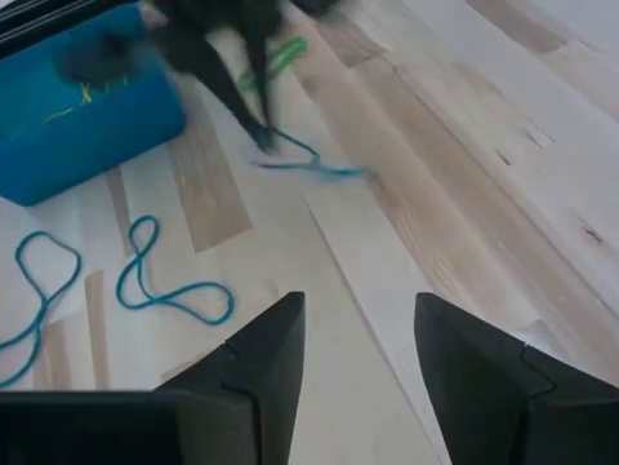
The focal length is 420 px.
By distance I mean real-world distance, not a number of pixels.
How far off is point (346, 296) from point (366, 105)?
0.17 meters

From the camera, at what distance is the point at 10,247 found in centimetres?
35.9

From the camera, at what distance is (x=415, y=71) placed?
1.176 ft

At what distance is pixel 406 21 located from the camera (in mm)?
395

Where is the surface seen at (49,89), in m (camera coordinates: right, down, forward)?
(-0.253, -0.139, 0.416)

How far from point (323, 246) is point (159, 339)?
0.416 feet

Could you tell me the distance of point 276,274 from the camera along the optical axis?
0.29m

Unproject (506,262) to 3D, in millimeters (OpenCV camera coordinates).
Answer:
(123, 19, 257)

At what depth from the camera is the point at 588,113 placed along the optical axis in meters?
0.30

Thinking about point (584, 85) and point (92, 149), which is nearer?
point (584, 85)

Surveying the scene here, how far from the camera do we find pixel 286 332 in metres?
0.08

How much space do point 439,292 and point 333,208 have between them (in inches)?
3.79

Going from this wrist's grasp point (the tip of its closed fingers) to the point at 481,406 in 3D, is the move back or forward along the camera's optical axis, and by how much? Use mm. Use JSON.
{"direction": "back", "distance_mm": 38}

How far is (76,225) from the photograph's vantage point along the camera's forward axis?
0.35 meters

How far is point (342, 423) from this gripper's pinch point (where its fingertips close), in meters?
0.15

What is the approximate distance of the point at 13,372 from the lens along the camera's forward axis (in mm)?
297

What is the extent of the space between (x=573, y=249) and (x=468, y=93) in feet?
0.49

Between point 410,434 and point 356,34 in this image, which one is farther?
point 356,34

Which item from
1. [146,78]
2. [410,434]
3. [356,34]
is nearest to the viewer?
[410,434]

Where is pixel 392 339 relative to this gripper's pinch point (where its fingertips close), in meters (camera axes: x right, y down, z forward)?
(0.036, 0.045, 0.141)

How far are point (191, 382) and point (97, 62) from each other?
24.2 cm

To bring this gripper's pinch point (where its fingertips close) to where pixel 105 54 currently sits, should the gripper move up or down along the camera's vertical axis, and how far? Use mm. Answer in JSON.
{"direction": "up", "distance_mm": 121}

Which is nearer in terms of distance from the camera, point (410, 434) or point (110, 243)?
point (410, 434)

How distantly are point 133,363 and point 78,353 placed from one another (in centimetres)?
4.6

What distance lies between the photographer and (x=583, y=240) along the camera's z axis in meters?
0.25

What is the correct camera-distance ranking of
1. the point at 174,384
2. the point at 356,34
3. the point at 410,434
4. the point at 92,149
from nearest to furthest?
the point at 174,384 → the point at 410,434 → the point at 92,149 → the point at 356,34

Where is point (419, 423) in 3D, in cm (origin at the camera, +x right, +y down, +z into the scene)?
(6.0, 10.3, 22.4)
